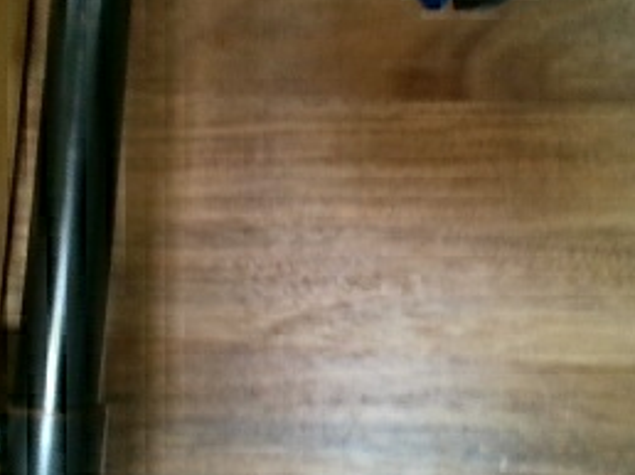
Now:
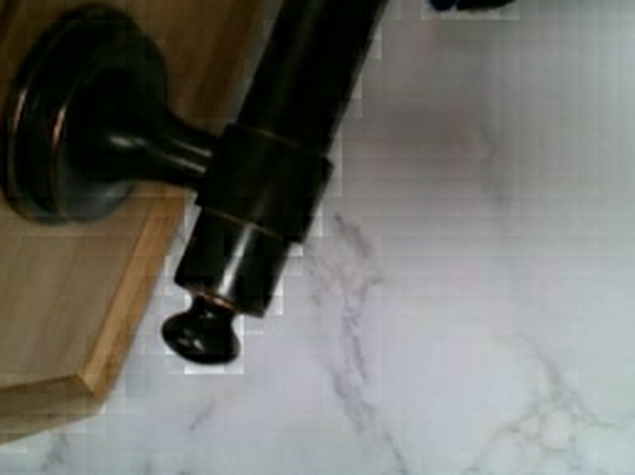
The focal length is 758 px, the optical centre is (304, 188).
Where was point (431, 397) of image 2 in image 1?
out of view
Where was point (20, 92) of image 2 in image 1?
moved
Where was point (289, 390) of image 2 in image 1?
out of view
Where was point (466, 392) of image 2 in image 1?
out of view
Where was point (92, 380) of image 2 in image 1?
out of view
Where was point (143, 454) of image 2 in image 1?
out of view
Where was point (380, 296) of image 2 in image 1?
out of view
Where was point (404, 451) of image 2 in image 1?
out of view
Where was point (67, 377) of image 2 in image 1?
out of view
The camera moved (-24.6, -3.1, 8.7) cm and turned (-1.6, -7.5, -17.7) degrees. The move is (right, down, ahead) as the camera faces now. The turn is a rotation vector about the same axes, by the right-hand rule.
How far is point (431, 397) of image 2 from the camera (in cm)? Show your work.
Match in image 1: out of view, so can't triangulate
Depth ≈ 23.0 cm
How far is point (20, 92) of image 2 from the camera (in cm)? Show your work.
Match in image 1: it moved, so can't triangulate
Depth ≈ 14.4 cm
